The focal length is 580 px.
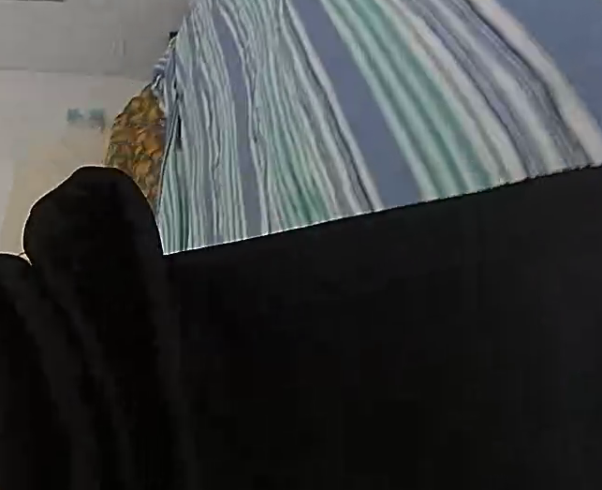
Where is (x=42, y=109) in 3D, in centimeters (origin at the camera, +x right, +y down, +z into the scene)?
(-108.3, -62.5, 229.3)

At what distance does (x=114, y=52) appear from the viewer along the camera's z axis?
8.196ft

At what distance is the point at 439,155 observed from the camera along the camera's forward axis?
1.293 feet

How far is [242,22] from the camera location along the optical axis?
3.441ft

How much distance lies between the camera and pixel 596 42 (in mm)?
252

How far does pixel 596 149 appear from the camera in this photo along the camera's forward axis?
25.4 centimetres

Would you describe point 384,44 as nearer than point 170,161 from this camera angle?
Yes

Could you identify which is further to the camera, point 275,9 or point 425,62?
point 275,9

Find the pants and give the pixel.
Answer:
(462, 446)

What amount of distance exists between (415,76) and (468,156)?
0.097 m

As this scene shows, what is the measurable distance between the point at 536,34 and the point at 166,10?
2390mm

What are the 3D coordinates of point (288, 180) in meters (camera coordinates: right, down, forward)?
(-0.013, -0.076, 0.686)

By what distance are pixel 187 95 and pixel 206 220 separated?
49.7 centimetres

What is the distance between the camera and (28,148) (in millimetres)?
1890

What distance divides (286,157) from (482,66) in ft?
1.212

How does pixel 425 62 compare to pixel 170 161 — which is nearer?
pixel 425 62

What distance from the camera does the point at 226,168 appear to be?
3.311 feet

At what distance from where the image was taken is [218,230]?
39.31 inches
